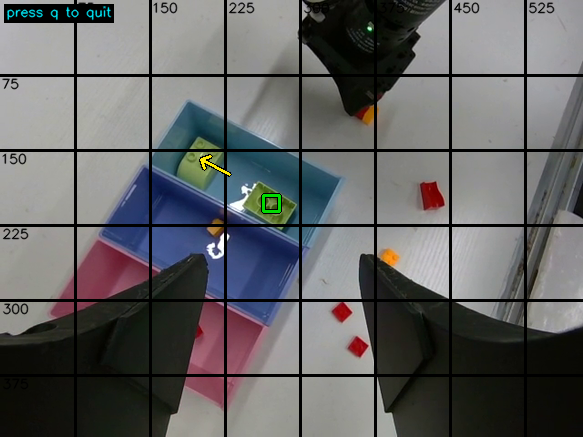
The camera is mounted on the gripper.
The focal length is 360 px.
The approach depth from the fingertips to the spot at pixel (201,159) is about 0.20 metres.
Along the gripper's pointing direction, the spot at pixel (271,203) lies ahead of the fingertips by 0.17 metres.
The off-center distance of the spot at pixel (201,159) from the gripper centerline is 0.09 metres left.
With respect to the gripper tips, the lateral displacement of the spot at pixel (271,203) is 0.02 metres left.
